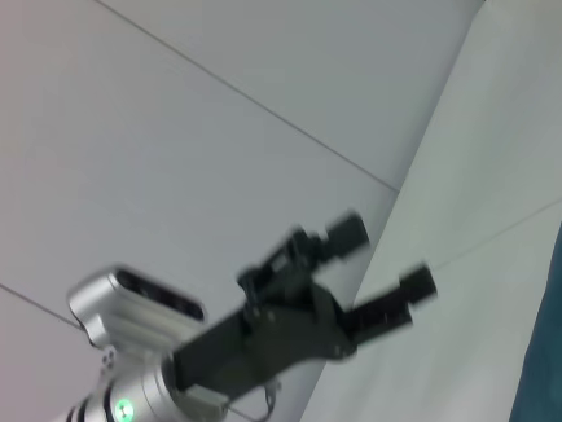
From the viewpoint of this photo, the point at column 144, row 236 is 103.2 cm away.
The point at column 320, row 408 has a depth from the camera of 94.0 cm.
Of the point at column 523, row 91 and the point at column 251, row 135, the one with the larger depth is the point at column 251, row 135.
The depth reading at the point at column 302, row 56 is 115.8 cm.
